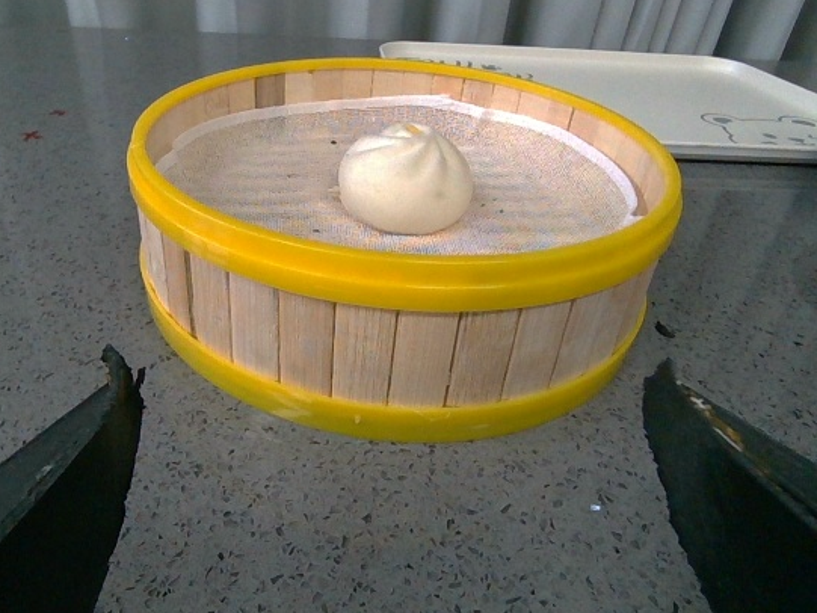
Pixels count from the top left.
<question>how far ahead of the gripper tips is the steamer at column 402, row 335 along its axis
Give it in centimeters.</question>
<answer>Roughly 6.0 centimeters ahead of the tips.</answer>
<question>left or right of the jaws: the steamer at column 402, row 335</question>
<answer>For the steamer at column 402, row 335, it's right.</answer>
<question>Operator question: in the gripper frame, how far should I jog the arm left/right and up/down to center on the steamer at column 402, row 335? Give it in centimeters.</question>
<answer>It's 1.1 centimeters right and 3.2 centimeters down.</answer>
